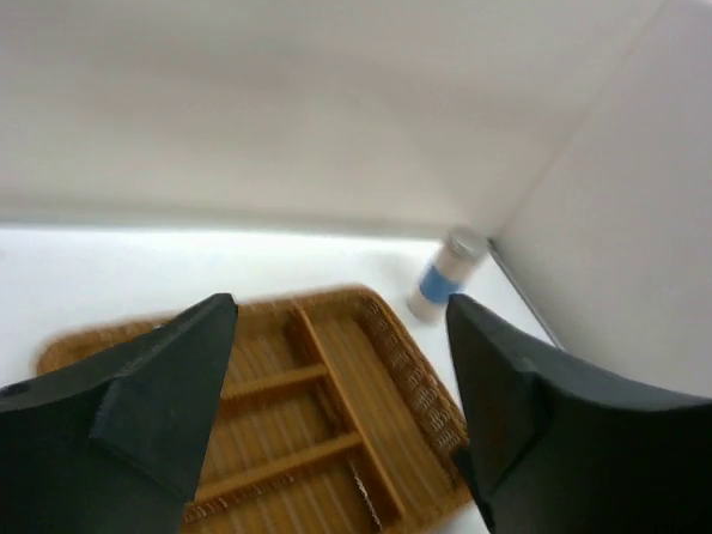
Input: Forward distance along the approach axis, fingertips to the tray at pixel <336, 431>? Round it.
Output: approx. 9 centimetres
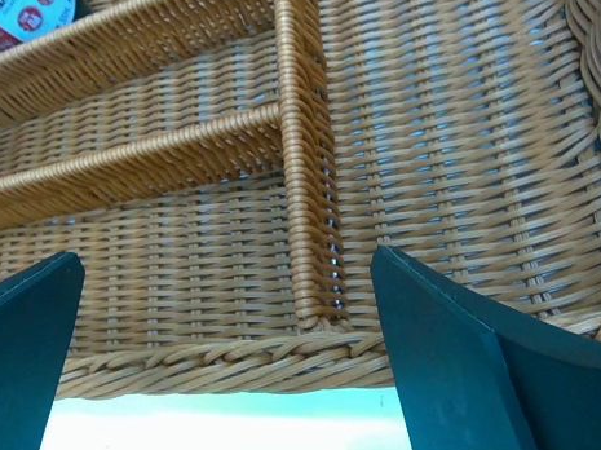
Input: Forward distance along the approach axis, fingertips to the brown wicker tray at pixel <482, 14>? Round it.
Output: approx. 13 centimetres
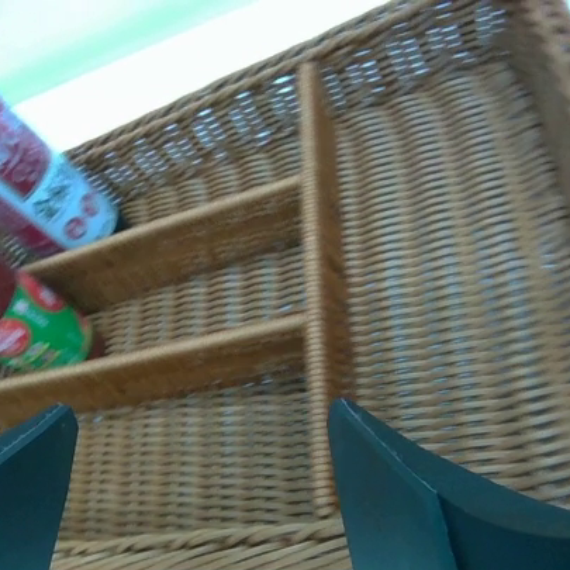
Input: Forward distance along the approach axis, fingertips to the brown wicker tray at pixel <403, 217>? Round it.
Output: approx. 16 centimetres
